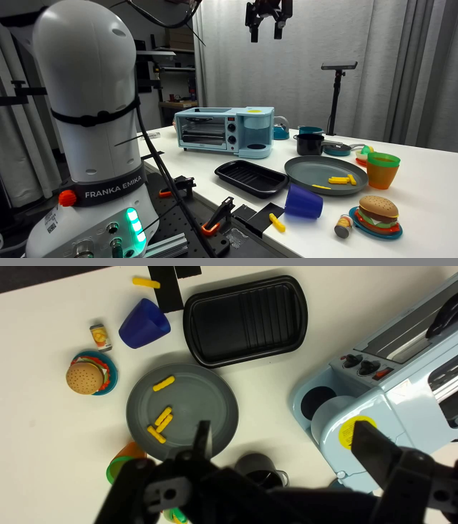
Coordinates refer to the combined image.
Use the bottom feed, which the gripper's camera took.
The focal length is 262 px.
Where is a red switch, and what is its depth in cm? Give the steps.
Pixel: (382, 373)
Endpoints: (373, 378), (390, 367)
Size in pixels = √((390 - 373)² + (378 - 367)²) = 20 px
Actual size ≈ 3.2 cm
Distance from the camera = focal length · actual size / size in pixels = 262 · 3.2 / 20 = 41.9 cm
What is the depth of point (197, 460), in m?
0.11
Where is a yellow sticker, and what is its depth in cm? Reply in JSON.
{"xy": [345, 434], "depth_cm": 44.0}
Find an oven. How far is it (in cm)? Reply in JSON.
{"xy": [411, 402], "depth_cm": 43.3}
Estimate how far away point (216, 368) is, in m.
0.60
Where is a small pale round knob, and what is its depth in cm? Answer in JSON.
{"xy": [341, 474], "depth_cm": 46.8}
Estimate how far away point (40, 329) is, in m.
0.54
